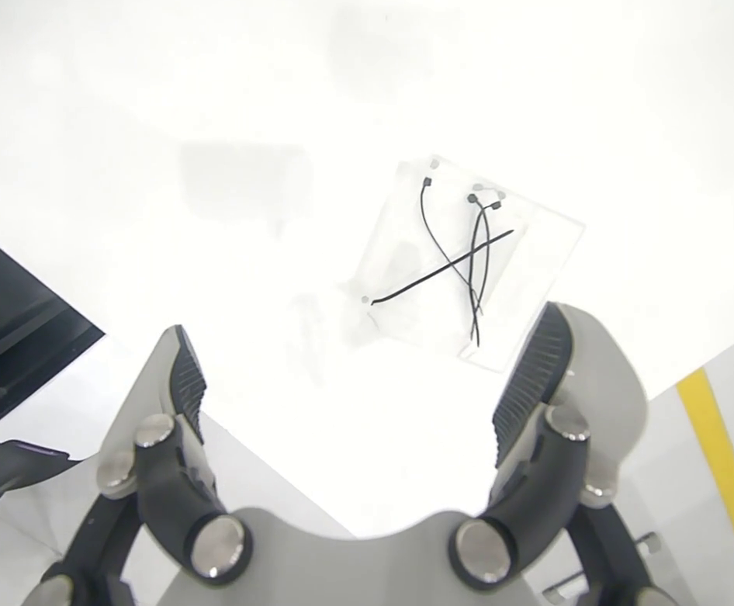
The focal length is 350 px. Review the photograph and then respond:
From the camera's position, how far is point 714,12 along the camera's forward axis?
0.202 meters

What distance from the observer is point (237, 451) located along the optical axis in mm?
1016

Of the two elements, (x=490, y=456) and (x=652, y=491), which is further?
(x=652, y=491)

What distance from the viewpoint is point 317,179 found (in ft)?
0.649

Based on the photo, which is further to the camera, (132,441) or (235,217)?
(235,217)

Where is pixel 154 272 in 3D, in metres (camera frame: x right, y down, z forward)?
(-0.127, -0.018, 0.199)

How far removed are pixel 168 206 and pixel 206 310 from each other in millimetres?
64

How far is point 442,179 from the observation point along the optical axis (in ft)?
0.685

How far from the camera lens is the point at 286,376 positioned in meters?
0.234

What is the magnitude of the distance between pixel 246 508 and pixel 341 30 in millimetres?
211

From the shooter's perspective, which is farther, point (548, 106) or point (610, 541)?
point (548, 106)

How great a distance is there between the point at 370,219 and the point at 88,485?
4.161 ft

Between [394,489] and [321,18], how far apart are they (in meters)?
0.317

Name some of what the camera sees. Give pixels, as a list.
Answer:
- clear plastic sheet (542,232)
- black zip ties (456,261)

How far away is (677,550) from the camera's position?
4.701ft

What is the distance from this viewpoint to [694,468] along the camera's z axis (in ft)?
4.234

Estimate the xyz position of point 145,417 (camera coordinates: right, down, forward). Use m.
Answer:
(-0.056, 0.029, 0.085)

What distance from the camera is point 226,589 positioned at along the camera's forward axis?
2.06 inches
